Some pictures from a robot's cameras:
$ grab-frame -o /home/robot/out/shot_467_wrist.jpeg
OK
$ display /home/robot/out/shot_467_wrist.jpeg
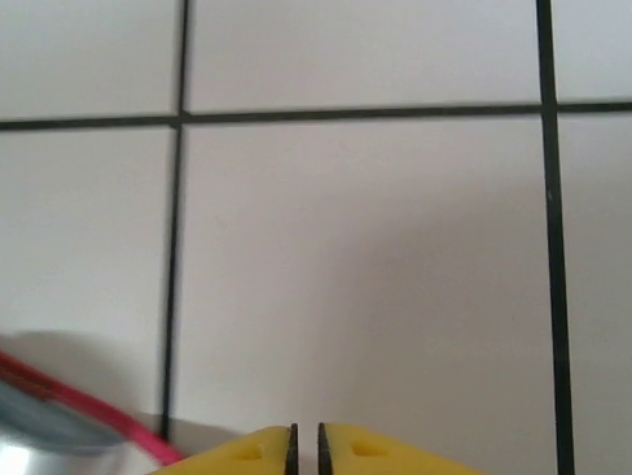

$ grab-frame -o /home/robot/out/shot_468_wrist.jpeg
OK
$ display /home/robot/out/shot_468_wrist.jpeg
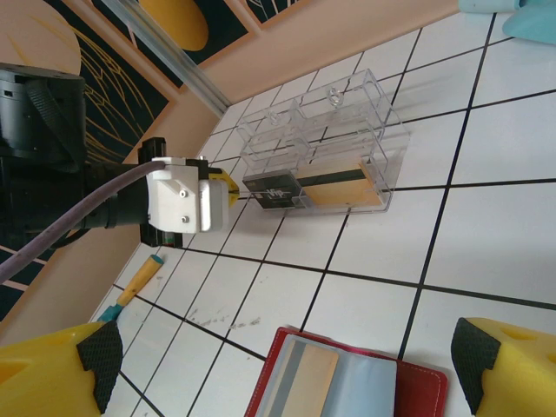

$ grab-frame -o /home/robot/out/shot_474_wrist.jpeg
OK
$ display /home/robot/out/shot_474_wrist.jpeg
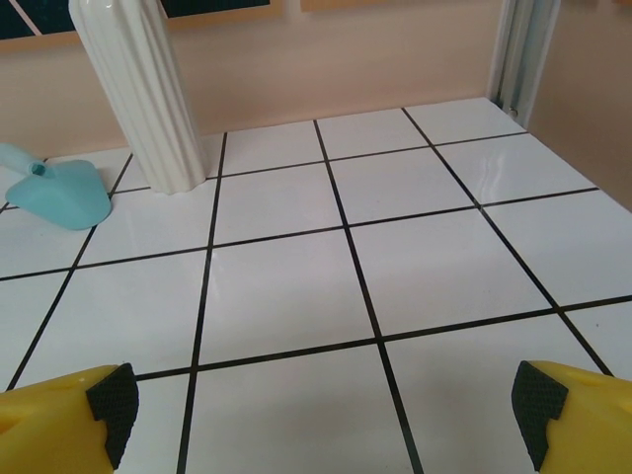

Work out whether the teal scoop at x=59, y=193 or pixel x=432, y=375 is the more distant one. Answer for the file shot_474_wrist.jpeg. The teal scoop at x=59, y=193.
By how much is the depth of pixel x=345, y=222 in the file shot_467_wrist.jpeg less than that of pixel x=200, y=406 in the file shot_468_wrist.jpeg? 21.5 centimeters.
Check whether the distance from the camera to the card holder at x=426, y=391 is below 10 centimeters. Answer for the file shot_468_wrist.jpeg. Nope.
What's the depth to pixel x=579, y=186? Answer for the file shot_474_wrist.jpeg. Around 29.6 centimeters.
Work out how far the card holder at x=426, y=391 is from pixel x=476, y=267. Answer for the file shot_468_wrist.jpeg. Around 9.7 centimeters.
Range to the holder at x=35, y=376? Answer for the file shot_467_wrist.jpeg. Around 13.4 centimeters.
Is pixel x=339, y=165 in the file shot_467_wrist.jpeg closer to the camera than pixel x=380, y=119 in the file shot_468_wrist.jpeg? Yep.
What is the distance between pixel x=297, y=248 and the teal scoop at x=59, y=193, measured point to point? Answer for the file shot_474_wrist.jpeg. Around 21.2 centimeters.
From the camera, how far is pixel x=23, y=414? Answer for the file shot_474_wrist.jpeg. Around 7.0 centimeters.
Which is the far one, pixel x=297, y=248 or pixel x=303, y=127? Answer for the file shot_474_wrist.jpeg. Pixel x=303, y=127.
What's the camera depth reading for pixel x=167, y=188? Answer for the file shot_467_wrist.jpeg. Around 14.1 centimeters.
